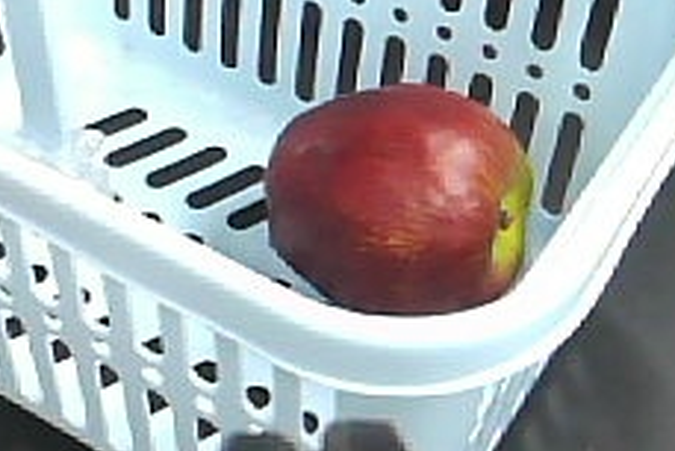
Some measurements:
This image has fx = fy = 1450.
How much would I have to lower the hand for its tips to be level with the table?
27.5 cm.
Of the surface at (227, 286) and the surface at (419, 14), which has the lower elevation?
The surface at (419, 14).
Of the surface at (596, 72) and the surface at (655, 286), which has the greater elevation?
The surface at (596, 72).
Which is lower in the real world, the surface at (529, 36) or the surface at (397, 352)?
The surface at (529, 36).
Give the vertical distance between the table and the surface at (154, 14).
2.4 cm.
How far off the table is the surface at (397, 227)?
6.6 cm.
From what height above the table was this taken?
38.2 cm.
